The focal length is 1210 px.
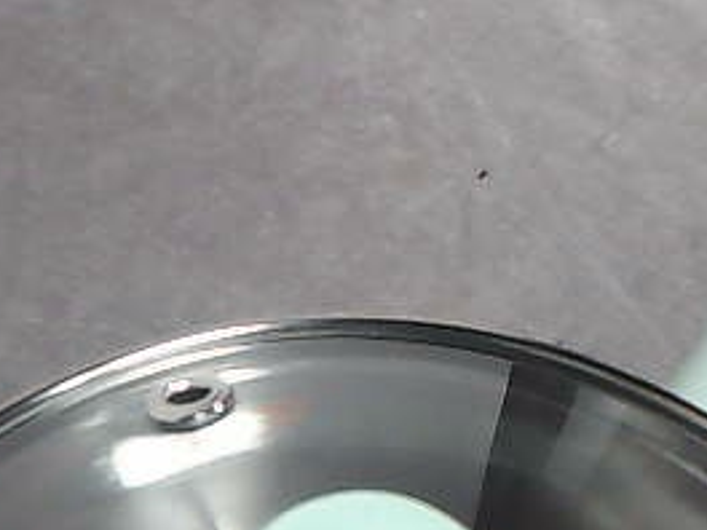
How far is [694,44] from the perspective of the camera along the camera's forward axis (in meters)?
0.536

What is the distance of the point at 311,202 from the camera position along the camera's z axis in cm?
45.1

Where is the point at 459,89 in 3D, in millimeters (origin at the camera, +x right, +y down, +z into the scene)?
(44, -73, 507)

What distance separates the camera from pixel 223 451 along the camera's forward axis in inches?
6.85

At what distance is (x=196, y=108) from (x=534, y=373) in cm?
33.6

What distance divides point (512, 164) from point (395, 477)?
0.312 metres

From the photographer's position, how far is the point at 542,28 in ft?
1.778

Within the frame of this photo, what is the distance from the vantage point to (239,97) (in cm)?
49.7

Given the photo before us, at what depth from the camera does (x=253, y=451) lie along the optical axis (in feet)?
0.572

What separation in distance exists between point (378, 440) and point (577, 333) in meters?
0.239

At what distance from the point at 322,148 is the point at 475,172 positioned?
6.0 cm

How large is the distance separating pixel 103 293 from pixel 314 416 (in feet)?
0.812

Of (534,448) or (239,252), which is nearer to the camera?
(534,448)

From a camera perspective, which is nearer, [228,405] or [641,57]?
[228,405]

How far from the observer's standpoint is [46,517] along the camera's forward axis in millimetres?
167

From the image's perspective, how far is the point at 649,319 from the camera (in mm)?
410

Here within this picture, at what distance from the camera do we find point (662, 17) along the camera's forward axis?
552 millimetres

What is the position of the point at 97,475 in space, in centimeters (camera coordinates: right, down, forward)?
(-3.6, 3.0, 17.1)

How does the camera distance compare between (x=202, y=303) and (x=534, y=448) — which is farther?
(x=202, y=303)

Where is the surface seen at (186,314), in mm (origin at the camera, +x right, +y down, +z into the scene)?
(-56, 17, 405)

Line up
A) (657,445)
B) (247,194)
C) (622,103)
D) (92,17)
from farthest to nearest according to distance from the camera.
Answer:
(92,17) → (622,103) → (247,194) → (657,445)

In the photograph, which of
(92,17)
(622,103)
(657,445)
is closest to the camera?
(657,445)
